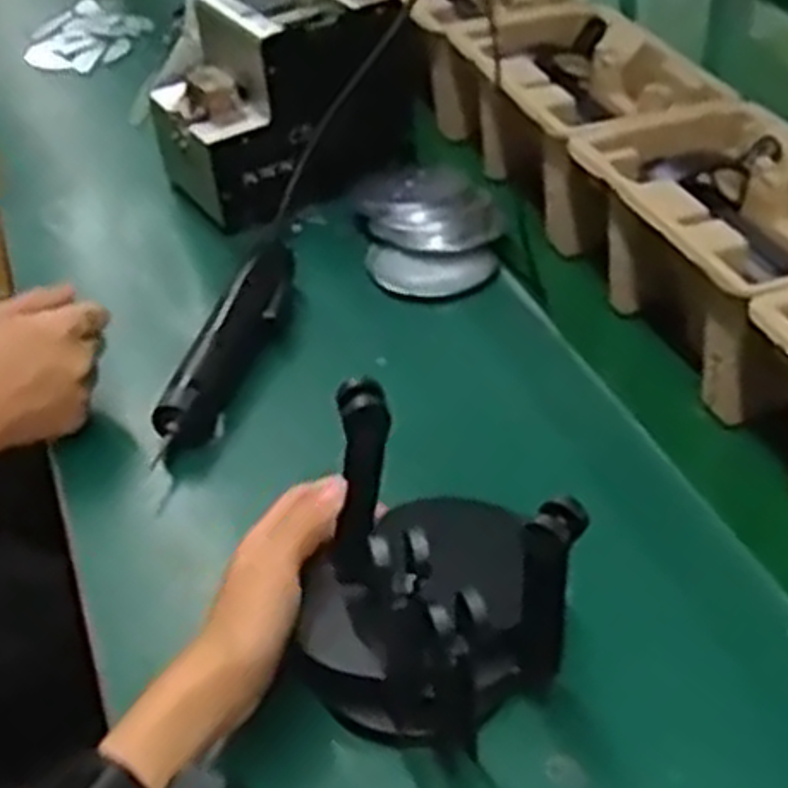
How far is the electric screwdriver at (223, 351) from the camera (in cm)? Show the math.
Edges: (291, 248), (157, 460)
Real span across the view ≈ 17.0 cm
Apparent span = √((291 - 157)² + (460 - 248)²) = 251 px
Focal length ≈ 1150 px
Depth = focal length × real span / apparent span = 1150 × 17.0 / 251 = 77.9 cm
